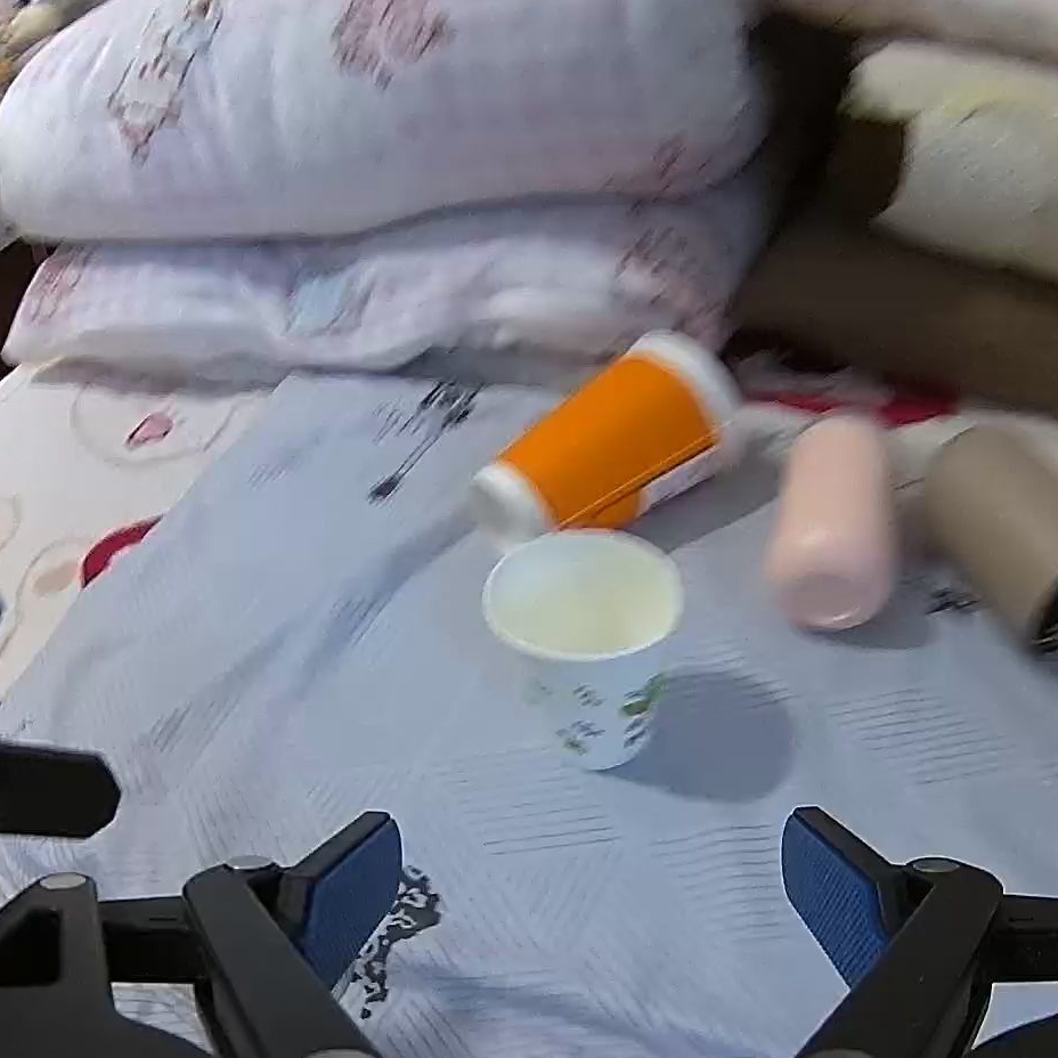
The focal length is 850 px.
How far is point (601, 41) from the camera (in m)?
0.38
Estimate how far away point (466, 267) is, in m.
0.50
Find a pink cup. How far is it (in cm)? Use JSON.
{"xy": [828, 529], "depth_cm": 36.7}
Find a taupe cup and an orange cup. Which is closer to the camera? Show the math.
Taupe cup: pixel (1025, 529), depth ≈ 34.4 cm
Orange cup: pixel (615, 455), depth ≈ 41.4 cm
Depths: 34.4 < 41.4
Answer: taupe cup
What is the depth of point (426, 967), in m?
0.30
